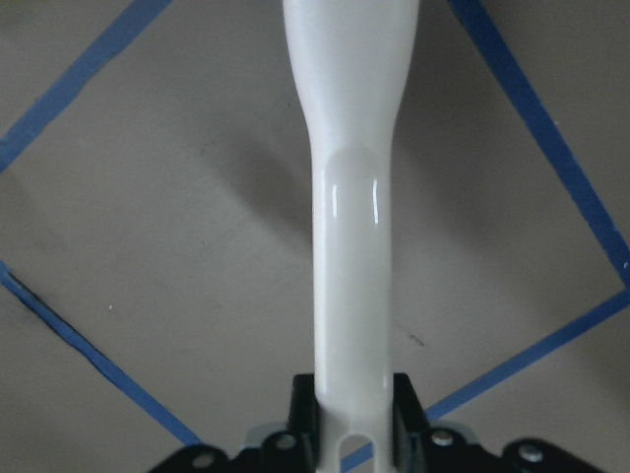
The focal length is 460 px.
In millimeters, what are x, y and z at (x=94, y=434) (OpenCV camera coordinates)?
(-125, 110, 256)

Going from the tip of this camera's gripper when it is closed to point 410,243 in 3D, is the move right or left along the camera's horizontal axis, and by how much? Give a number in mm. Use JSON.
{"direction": "right", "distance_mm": 32}

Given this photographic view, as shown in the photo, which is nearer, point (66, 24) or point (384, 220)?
point (384, 220)

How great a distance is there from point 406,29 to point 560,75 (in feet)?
0.302

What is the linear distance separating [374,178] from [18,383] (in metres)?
0.230

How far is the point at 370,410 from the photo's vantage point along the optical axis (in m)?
0.135

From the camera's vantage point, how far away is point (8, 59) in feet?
0.613

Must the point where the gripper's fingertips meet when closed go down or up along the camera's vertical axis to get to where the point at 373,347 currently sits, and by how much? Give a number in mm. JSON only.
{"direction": "up", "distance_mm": 25}

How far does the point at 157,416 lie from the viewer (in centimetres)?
25.2

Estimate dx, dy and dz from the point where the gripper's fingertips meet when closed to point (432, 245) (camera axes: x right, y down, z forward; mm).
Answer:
(43, -54, 54)

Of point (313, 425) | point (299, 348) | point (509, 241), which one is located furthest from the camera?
point (299, 348)

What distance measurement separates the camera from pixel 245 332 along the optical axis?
232mm

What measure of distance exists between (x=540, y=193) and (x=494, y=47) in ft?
0.221

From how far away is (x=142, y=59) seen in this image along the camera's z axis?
18.7 centimetres

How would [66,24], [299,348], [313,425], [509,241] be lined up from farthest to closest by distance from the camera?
[299,348] → [509,241] → [66,24] → [313,425]

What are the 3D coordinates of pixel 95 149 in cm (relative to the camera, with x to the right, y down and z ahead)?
(-9.6, -3.9, 20.0)

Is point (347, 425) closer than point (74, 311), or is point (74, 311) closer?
point (347, 425)

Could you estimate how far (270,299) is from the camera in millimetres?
225

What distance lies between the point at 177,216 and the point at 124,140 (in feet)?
0.130

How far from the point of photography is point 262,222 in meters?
0.211

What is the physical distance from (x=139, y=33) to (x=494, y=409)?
0.252 metres

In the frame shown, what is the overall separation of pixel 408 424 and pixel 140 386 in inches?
6.76

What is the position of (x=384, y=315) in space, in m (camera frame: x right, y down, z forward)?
(0.021, 0.023, 0.138)

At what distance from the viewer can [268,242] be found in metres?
0.215

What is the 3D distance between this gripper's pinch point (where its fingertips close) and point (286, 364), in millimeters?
84

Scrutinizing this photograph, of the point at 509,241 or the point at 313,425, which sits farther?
the point at 509,241

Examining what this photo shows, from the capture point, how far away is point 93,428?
0.255m
